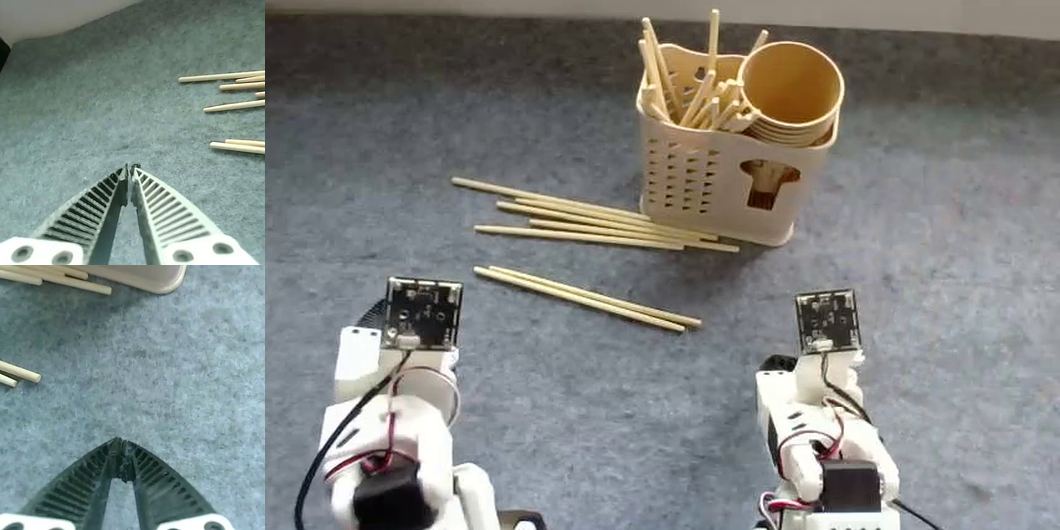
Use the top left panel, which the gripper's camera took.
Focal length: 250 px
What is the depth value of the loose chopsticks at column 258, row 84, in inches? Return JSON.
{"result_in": 9.6}
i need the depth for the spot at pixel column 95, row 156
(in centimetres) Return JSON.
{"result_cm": 30.4}
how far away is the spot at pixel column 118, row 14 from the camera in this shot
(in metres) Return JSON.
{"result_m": 0.487}
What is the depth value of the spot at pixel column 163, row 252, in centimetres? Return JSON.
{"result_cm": 7.4}
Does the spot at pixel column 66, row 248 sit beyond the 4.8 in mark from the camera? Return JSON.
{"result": false}
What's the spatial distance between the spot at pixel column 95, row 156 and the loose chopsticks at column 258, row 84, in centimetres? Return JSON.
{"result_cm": 19.5}
